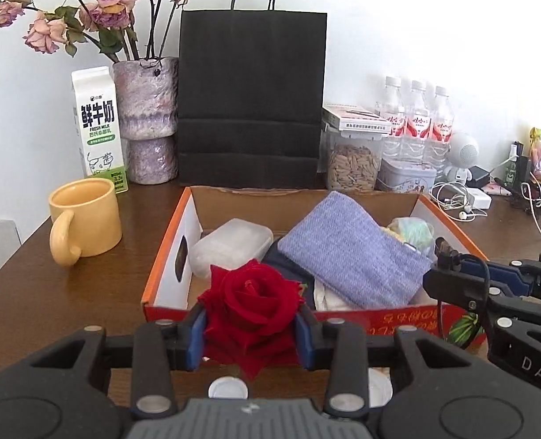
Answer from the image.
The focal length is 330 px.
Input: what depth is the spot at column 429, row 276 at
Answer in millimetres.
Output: 171 millimeters
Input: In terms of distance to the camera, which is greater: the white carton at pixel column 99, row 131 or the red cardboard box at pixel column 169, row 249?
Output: the white carton
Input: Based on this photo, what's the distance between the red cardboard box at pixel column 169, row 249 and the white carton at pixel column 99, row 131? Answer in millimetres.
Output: 337 millimeters
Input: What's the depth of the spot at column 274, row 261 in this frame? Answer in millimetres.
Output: 330 millimeters
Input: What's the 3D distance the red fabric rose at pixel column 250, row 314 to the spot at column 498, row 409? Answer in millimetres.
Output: 93 millimeters
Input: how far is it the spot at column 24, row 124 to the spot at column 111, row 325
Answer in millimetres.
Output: 666 millimeters
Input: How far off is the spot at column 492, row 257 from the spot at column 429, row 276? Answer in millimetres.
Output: 370 millimeters
